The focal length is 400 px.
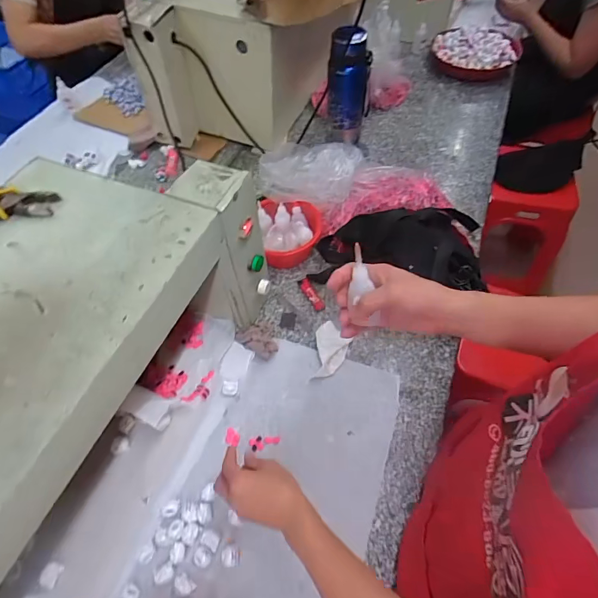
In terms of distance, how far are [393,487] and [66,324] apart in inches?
18.87

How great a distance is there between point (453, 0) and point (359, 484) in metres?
1.524

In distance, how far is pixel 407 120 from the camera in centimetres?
105.6

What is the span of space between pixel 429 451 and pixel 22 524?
1.671ft

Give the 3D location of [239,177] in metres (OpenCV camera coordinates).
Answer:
(-0.078, -0.159, 0.526)

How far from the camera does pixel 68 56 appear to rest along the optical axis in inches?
51.46

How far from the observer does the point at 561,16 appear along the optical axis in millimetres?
1242

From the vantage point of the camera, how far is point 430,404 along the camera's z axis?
646mm

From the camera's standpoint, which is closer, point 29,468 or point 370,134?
point 29,468

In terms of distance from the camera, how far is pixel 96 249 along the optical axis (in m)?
0.467

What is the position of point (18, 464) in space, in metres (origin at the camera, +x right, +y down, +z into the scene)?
(-0.234, 0.139, 0.337)

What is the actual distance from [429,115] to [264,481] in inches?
38.94

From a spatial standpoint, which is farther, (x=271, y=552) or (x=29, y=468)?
(x=271, y=552)

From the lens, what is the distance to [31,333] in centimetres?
40.2

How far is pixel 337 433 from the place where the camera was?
62.3 cm

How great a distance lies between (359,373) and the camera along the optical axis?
0.676 metres

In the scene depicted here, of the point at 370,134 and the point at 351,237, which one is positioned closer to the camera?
the point at 351,237

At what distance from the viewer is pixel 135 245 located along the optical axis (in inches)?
18.29

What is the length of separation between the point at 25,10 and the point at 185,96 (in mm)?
655

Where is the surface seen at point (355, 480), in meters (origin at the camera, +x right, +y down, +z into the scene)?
(0.082, 0.264, 0.588)

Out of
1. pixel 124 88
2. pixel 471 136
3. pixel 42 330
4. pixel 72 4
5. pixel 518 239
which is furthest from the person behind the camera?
pixel 518 239

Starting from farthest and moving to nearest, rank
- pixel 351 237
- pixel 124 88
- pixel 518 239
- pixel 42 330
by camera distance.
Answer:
pixel 518 239 > pixel 124 88 > pixel 351 237 > pixel 42 330

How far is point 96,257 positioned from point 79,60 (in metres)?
1.257
